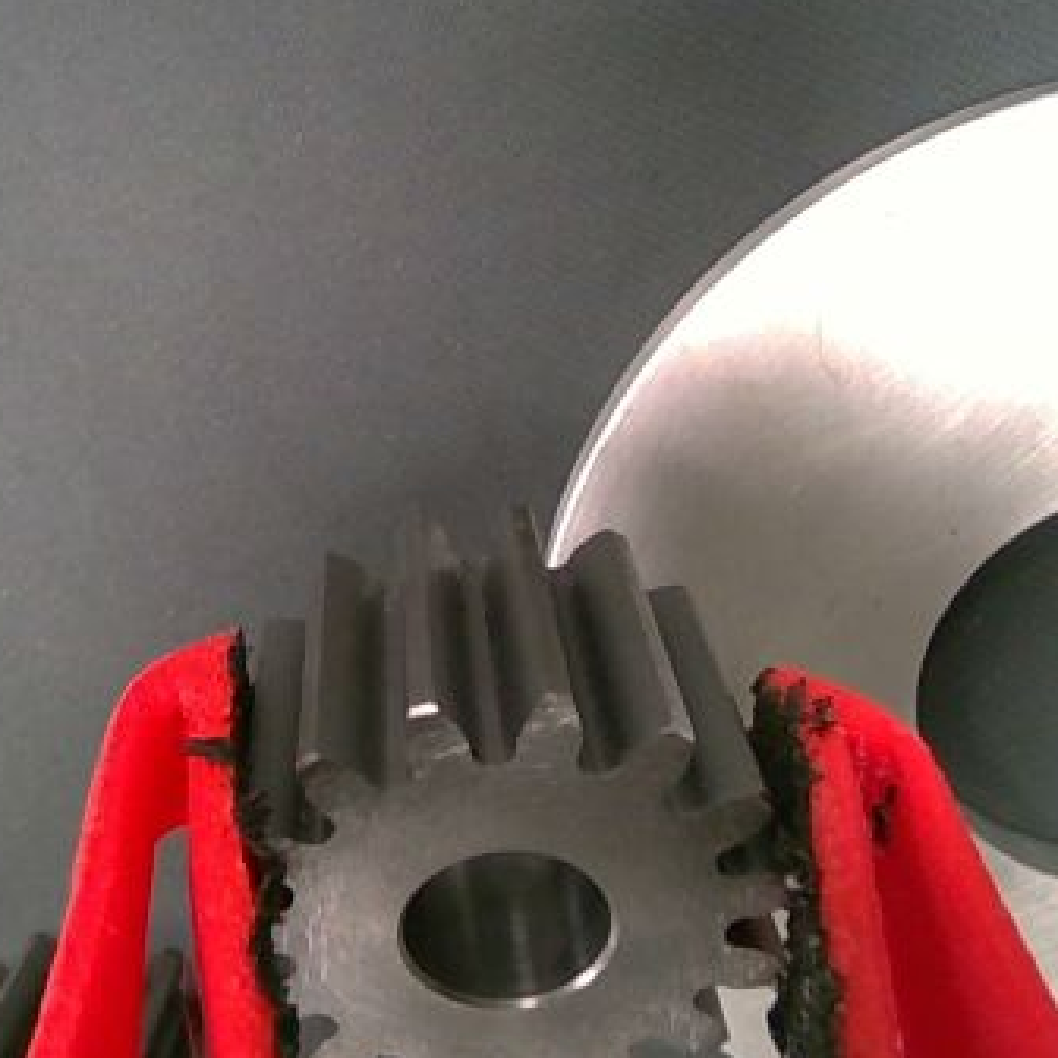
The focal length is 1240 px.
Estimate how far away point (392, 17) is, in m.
0.14
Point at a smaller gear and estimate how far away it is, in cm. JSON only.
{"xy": [508, 902], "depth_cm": 8.9}
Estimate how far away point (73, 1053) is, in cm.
6.5
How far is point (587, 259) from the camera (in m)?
0.14
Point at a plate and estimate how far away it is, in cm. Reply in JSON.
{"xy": [832, 417], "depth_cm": 13.5}
